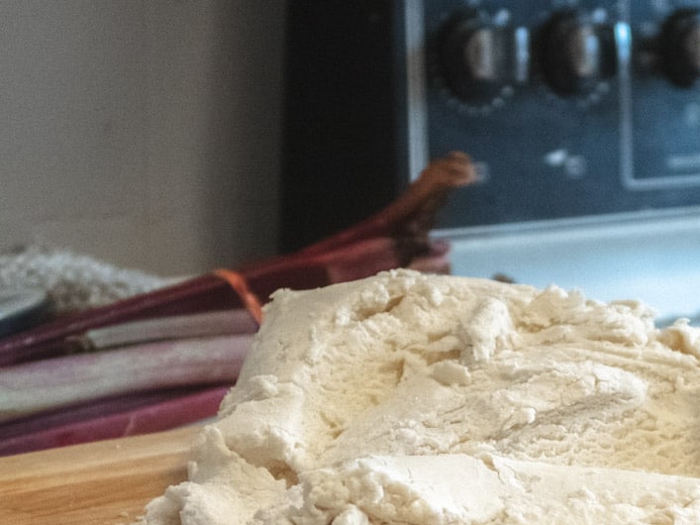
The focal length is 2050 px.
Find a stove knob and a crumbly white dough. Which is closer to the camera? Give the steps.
Stove knob: pixel (482, 55), depth ≈ 87.3 cm
Crumbly white dough: pixel (463, 489), depth ≈ 59.9 cm
Depths: 59.9 < 87.3
Closer: crumbly white dough
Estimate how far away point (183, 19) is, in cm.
89.6
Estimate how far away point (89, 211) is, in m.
0.901
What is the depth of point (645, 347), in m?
0.670
